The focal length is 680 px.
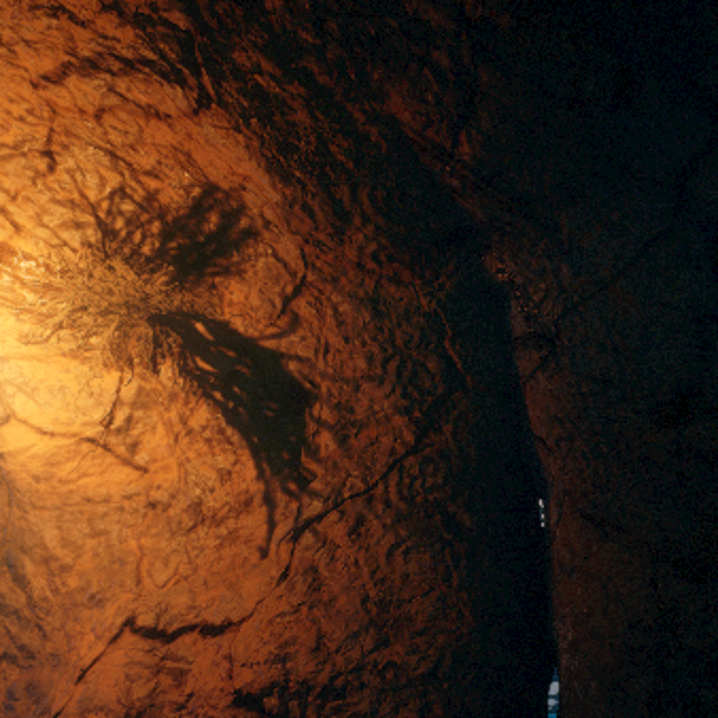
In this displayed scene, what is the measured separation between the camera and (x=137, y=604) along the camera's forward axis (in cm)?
547

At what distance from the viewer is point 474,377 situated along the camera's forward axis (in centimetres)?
497

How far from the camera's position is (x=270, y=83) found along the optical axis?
166 inches

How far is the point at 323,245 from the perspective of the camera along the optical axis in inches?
200

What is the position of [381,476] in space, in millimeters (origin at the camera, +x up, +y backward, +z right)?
(-873, -4900, 178)

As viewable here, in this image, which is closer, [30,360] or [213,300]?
[213,300]

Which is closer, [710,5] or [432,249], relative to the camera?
[710,5]

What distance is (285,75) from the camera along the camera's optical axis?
417cm

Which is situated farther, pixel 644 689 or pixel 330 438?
pixel 330 438

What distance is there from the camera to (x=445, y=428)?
4861 millimetres

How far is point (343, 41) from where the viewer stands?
4.00 metres

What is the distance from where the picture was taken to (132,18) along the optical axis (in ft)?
13.5

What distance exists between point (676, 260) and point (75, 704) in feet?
17.3

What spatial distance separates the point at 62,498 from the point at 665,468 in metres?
5.20

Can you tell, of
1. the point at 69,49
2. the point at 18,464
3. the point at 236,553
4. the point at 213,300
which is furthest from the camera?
the point at 18,464

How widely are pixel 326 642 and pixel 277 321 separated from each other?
2586 millimetres

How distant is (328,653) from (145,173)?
3534mm

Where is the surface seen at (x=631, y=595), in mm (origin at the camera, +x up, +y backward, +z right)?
(-1321, -3499, 1527)

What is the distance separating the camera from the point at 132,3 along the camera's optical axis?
13.4ft

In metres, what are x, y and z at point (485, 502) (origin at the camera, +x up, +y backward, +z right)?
(-1.01, -4.58, 0.89)

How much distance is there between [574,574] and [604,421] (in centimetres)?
101

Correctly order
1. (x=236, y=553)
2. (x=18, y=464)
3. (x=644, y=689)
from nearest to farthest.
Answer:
(x=644, y=689) < (x=236, y=553) < (x=18, y=464)

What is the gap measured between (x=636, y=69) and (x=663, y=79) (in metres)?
0.18
